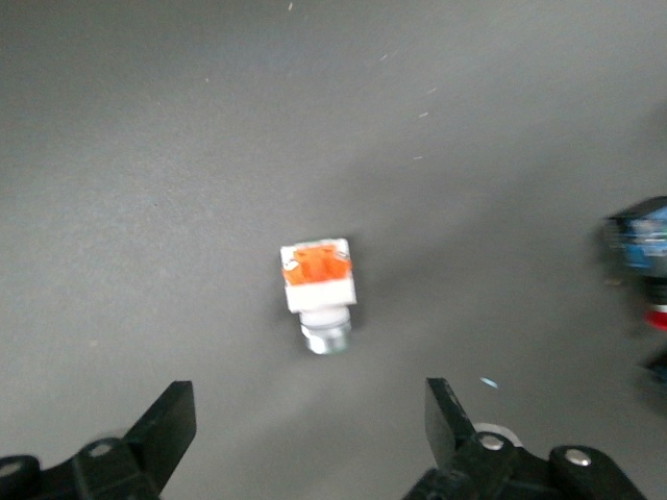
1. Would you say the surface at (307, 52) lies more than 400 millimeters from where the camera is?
no
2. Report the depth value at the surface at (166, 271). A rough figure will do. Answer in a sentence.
The camera sees the surface at (166, 271) at a depth of 244 millimeters.
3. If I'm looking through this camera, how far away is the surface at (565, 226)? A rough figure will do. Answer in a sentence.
The camera sees the surface at (565, 226) at a depth of 253 millimeters.
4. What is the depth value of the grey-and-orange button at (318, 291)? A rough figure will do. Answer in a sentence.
Looking through the camera, the grey-and-orange button at (318, 291) is about 221 millimeters away.
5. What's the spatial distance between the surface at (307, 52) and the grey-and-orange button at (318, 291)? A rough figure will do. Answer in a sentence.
The grey-and-orange button at (318, 291) lies at a distance from the surface at (307, 52) of about 136 millimeters.
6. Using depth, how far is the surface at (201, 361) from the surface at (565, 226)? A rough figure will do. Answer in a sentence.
Measured point to point, the surface at (201, 361) and the surface at (565, 226) are 245 millimeters apart.
